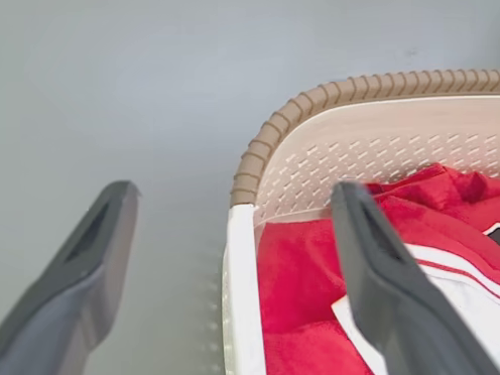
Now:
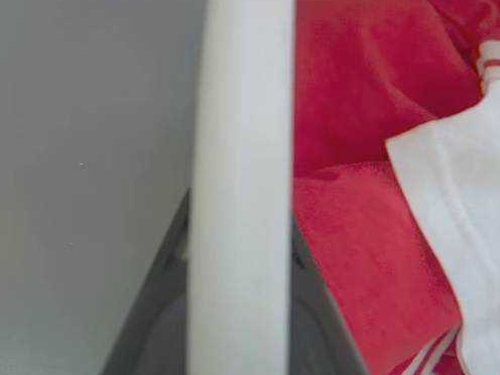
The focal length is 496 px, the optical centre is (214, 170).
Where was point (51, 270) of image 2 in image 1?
out of view
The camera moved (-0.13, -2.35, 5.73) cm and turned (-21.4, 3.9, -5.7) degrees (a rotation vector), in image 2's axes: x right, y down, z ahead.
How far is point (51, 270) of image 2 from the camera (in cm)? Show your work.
Same point in image 1: out of view, so can't triangulate
Depth ~ 25.3 cm
